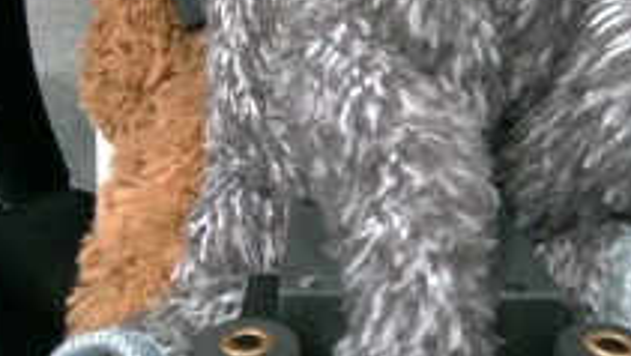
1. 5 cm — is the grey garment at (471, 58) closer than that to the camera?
no
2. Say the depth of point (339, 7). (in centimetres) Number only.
8.8
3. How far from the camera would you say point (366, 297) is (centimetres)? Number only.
7.1
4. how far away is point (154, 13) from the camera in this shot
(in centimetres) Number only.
20.8
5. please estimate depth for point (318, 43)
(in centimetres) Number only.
8.8
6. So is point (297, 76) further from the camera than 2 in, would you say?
yes
